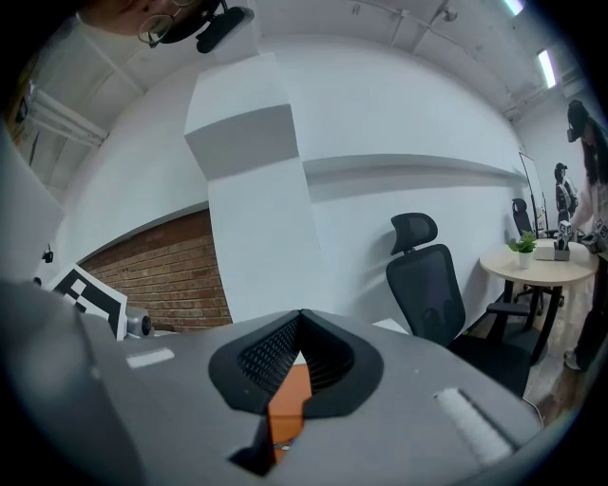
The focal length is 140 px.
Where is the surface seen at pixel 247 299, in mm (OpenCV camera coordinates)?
(-220, 233, 527)

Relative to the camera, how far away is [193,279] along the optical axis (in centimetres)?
71.3

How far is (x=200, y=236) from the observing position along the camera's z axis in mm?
714

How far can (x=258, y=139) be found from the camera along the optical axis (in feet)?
1.487

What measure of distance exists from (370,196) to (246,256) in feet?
2.251

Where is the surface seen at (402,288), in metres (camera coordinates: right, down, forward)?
(0.408, 0.194, 0.506)

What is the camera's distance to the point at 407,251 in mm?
634

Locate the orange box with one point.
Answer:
(289, 399)

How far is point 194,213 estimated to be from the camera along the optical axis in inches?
27.97

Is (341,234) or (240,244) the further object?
(341,234)

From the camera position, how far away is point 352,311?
28.11 inches

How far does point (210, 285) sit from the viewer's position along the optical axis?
715 mm

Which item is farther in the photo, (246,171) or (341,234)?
(341,234)

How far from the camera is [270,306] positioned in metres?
0.526

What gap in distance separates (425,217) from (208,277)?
1227 mm

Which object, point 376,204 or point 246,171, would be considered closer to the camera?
point 246,171

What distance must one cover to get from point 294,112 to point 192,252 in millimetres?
928

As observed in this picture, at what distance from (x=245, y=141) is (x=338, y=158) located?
1.281 feet
